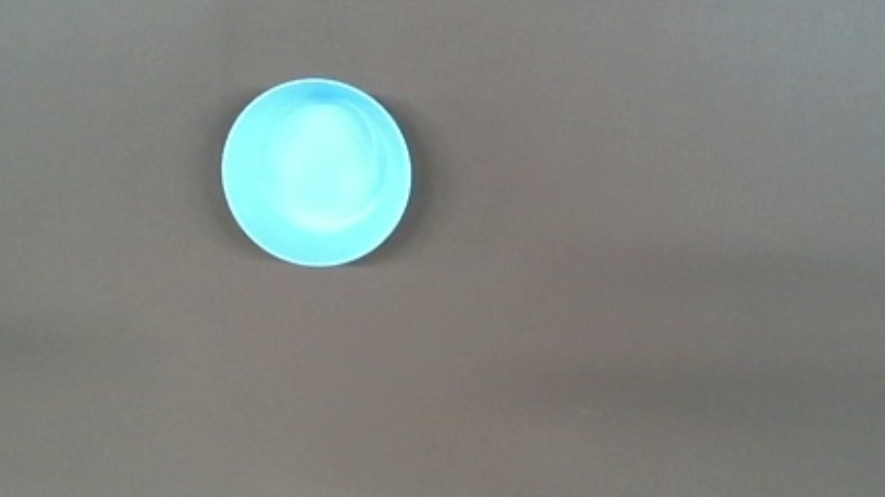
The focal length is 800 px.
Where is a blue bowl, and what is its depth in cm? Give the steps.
Pixel: (317, 173)
Opposite edges: (236, 119), (396, 226)
Size in pixels = √((396 − 236)² + (226 − 119)²) = 192 px
True size ≈ 12.3 cm
Distance = focal length × true size ÷ size in pixels = 800 × 12.3 ÷ 192 = 51.2 cm
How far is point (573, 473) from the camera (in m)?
0.614
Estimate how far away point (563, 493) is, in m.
0.619
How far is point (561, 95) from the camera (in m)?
0.534
